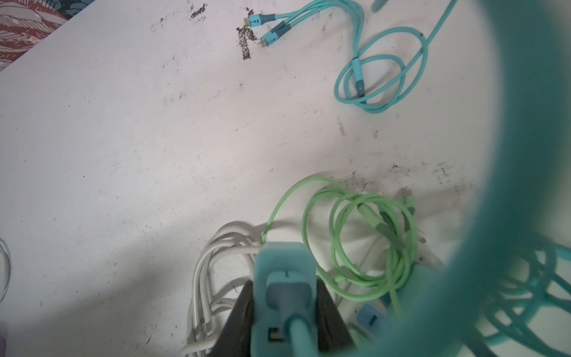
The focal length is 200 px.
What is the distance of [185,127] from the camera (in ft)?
0.834

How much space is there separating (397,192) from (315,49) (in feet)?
0.546

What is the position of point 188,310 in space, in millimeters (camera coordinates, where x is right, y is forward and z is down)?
(-106, 219, 139)

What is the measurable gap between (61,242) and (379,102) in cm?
44.4

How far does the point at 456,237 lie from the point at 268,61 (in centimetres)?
24.9

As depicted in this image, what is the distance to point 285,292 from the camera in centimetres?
7.3

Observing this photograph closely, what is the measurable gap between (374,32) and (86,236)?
42.9 centimetres

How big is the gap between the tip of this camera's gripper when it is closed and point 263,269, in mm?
23

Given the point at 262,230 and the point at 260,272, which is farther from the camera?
the point at 262,230

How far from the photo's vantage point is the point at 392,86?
0.197m

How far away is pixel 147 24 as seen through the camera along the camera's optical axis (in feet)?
0.978

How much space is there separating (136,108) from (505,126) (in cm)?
41.2

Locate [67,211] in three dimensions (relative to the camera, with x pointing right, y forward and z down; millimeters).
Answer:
(-312, 288, 48)

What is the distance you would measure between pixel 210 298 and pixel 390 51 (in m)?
0.305

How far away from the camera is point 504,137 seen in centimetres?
16.8

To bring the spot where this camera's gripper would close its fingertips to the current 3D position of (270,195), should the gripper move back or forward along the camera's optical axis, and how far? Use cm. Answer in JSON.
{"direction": "forward", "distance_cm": 11.9}

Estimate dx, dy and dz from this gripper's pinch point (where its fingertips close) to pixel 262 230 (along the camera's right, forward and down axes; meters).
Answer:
(-0.022, 0.116, 0.004)

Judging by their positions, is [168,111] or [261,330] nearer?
[261,330]

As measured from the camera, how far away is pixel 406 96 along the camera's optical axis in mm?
192

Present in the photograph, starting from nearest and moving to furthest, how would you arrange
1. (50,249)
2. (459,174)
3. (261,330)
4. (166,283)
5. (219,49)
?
(261,330) < (459,174) < (166,283) < (219,49) < (50,249)

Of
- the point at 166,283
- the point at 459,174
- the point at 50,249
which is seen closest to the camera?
the point at 459,174

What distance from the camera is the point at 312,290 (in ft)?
0.246

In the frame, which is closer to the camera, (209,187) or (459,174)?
(459,174)

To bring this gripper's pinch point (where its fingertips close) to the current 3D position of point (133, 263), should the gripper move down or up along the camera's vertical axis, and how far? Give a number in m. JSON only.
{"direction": "down", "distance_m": 0.051}

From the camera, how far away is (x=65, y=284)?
0.883 feet

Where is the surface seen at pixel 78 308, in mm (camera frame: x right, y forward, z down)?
(-267, 258, 161)

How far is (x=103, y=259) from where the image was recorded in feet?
0.849
